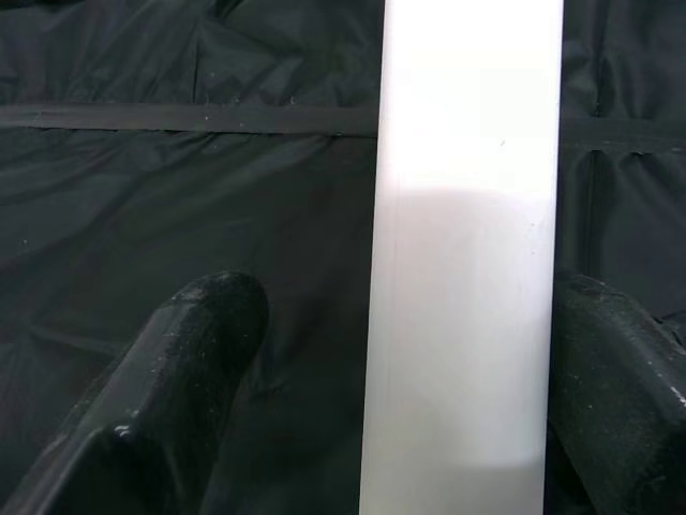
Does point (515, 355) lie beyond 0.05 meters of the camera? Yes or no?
Yes

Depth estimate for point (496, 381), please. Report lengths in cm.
Estimated at 7 centimeters.

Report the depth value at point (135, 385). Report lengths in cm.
Approximately 6 centimeters.

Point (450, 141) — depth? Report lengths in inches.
3 inches or so.

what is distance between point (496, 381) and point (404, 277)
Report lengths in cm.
~2 centimeters

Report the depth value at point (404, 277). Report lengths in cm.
Depth: 8 centimeters.

